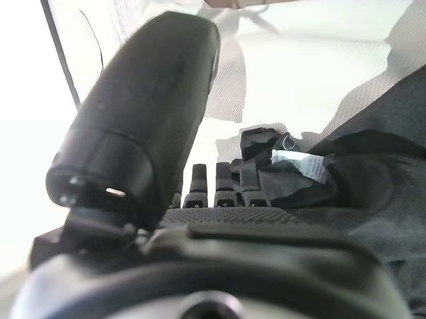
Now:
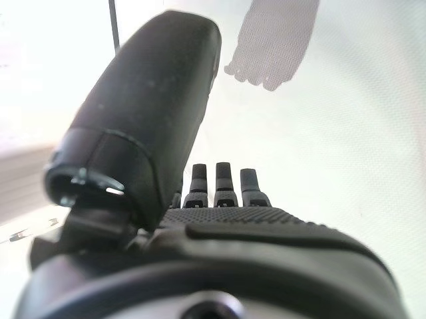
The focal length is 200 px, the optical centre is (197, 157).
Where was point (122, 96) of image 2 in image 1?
on the gripper
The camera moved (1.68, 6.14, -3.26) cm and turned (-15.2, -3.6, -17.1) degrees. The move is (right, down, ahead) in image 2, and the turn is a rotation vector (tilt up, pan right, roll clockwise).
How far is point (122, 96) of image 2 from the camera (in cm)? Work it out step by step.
Same point in image 1: it moves with the camera, so can't triangulate
Depth by eye ≈ 5.6 cm
